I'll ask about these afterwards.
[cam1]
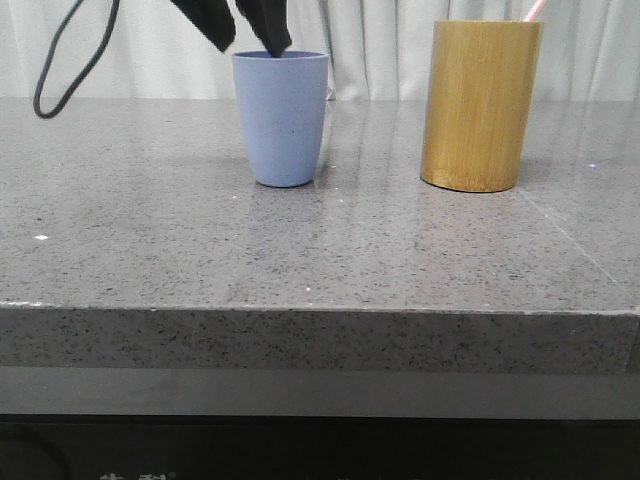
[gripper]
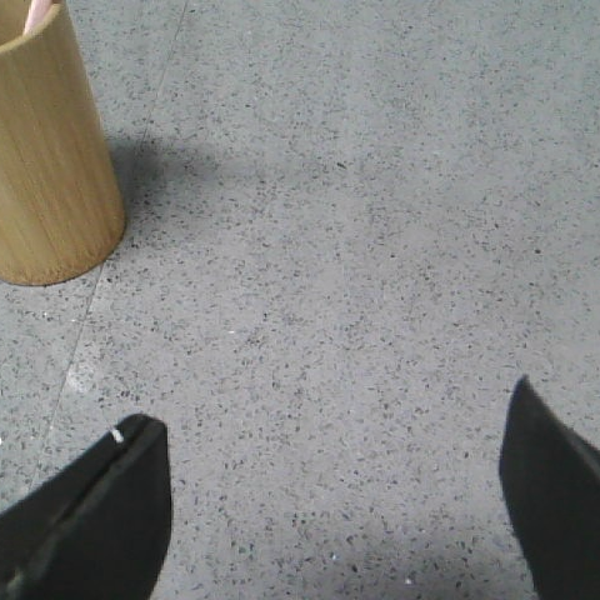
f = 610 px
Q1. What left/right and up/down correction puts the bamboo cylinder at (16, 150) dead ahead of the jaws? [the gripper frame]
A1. left by 12.5 centimeters; up by 3.4 centimeters

